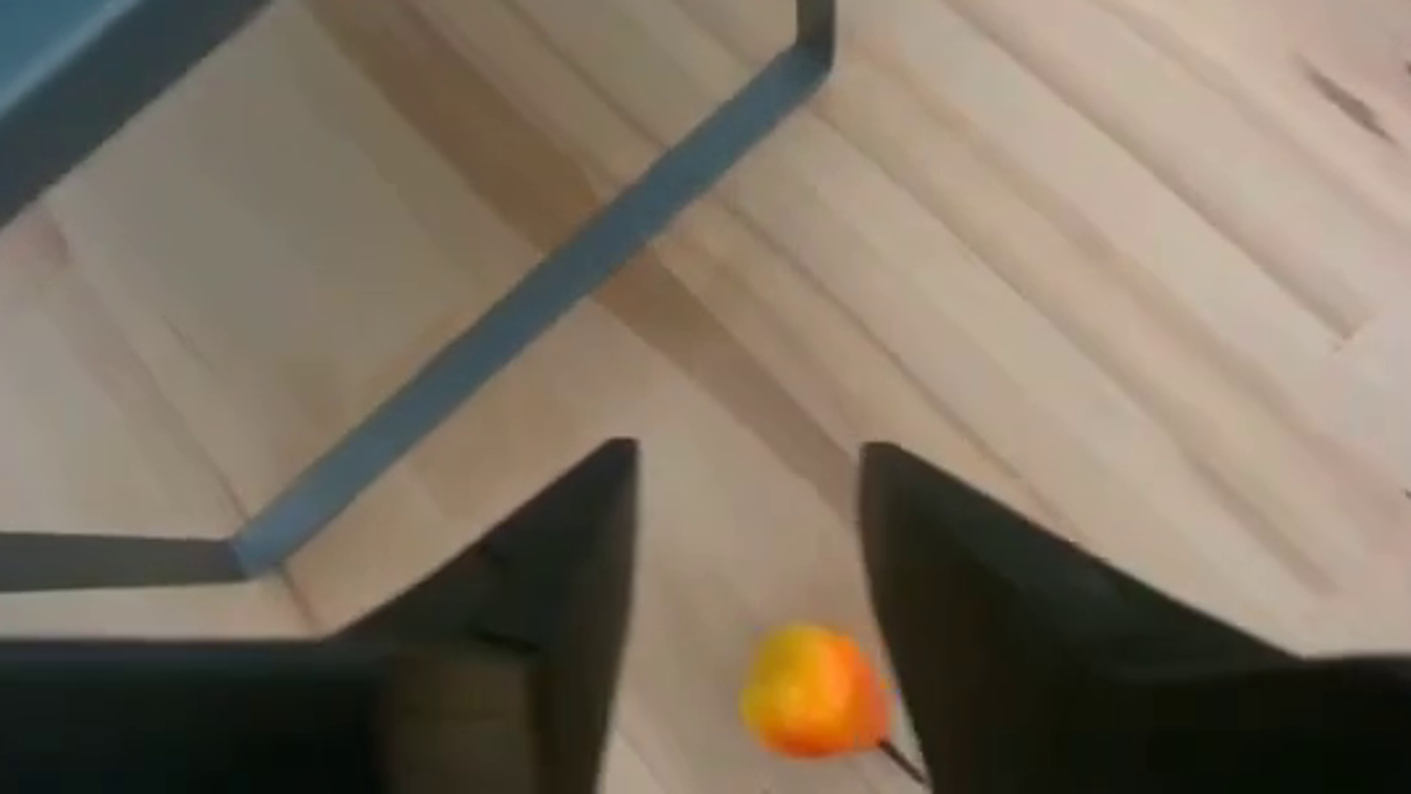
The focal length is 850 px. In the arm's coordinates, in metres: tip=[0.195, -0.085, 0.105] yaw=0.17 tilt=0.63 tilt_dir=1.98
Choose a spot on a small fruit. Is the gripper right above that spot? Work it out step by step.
Small fruit: pixel (807, 687)
Going straight down, the gripper lands at: (800, 509)
Error right in the picture: about 0.002 m
Error up in the picture: about -0.040 m
Picture right, in the arm's axes = (cos(yaw), sin(yaw)) = (cos(0.17), sin(0.17)) = (0.986, 0.169)
Picture up, in the arm's axes = (-sin(yaw), cos(yaw)) = (-0.169, 0.986)
Move = error right * picture right + error up * picture up = 0.002 * (0.986, 0.169) + (-0.040) * (-0.169, 0.986) = (0.009, -0.039) m
Goal = tip + move = (0.195, -0.085) + (0.009, -0.039) = (0.204, -0.124) m
Length of the move = sqrt(0.009^2 + (-0.039)^2) = 0.040 m
Lined up (within 0.02 m)? 0.040 >= 0.02, so no
